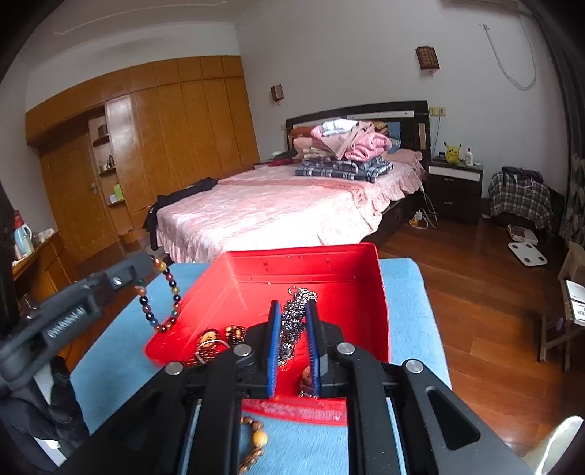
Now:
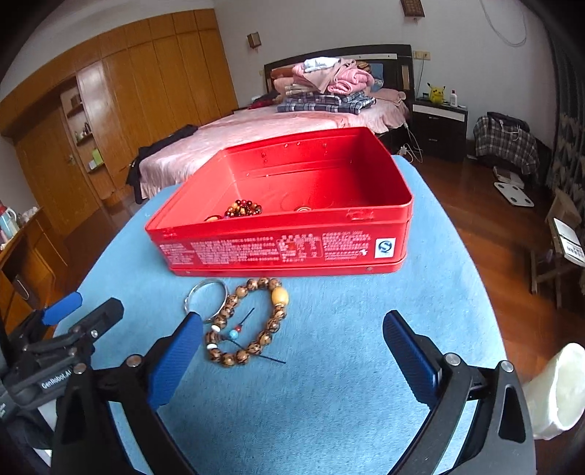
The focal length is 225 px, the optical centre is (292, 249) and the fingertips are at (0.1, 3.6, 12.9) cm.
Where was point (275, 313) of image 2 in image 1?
[254, 452]
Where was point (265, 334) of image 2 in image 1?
[244, 465]
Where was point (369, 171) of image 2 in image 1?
[370, 295]
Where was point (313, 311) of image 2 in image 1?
[286, 453]
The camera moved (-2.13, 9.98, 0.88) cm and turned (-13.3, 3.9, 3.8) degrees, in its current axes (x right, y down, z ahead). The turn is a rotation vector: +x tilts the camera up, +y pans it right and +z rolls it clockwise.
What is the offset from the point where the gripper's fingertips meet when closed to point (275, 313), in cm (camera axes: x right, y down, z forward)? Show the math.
Same point in image 1: (254, 452)
Lens distortion: too large to triangulate
Estimated depth ≈ 16.5 cm
Right of the camera = (x − centre x) × depth ÷ focal length = (275 − 292) × 16.5 ÷ 225 = -1.2 cm
Down from the camera = (y − centre y) × depth ÷ focal length = (313 − 249) × 16.5 ÷ 225 = 4.7 cm
From the fingertips = (right, down, depth) − fingertips = (-1.2, 4.7, 16.5) − (0.1, 3.6, 12.9) = (-1.3, 1.1, 3.6) cm
Would the fingertips close on that exact spot? no
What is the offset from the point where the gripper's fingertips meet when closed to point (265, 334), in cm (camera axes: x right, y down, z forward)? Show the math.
Same point in image 1: (244, 465)
Lens distortion: too large to triangulate
Estimated depth ≈ 15.4 cm
Right of the camera ≈ -2.0 cm
Down from the camera ≈ 6.1 cm
From the fingertips = (right, down, depth) − fingertips = (-2.0, 6.1, 15.4) − (0.1, 3.6, 12.9) = (-2.1, 2.5, 2.5) cm
Would the fingertips close on that exact spot? no
